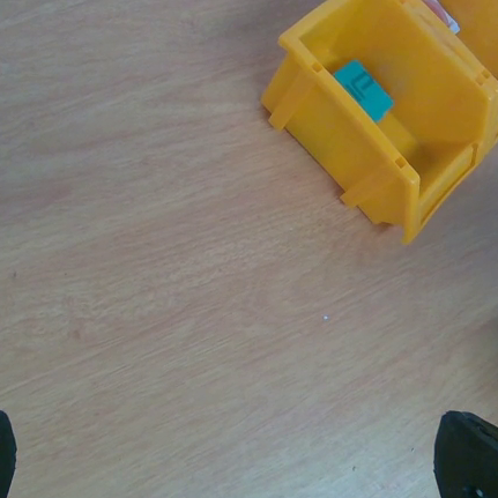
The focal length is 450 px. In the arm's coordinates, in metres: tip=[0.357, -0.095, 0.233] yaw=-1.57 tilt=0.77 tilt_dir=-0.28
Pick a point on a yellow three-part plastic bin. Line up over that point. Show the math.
Yellow three-part plastic bin: pixel (459, 87)
Going straight down, the gripper lands at: (139, 412)
Gap right in the image ≈ 0.230 m
Gap up in the image ≈ 0.250 m
Image right, in the arm's axes = (cos(yaw), sin(yaw)) = (cos(-1.57), sin(-1.57)) = (0.001, -1.000)
Image up, in the arm's axes = (-sin(yaw), cos(yaw)) = (1.000, 0.001)
Move = gap right · image right + gap up · image up = 0.230 · (0.001, -1.000) + 0.250 · (1.000, 0.001) = (0.250, -0.230) m
New position = tip + move = (0.357, -0.095) + (0.250, -0.230) = (0.607, -0.325) m
Distance to move = √(0.250² + (-0.230)²) = 0.340 m
Already lined up (within 0.02 m)? 0.340 ≥ 0.02, so no
